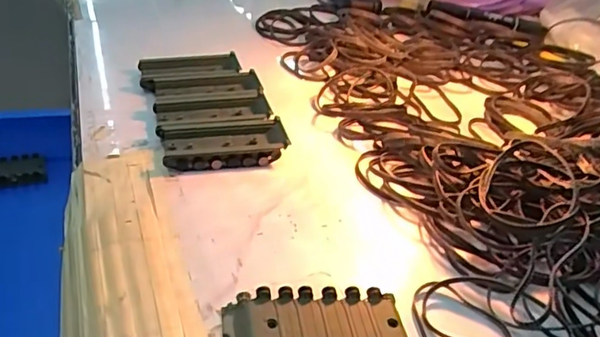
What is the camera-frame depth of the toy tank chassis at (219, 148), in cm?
43.5
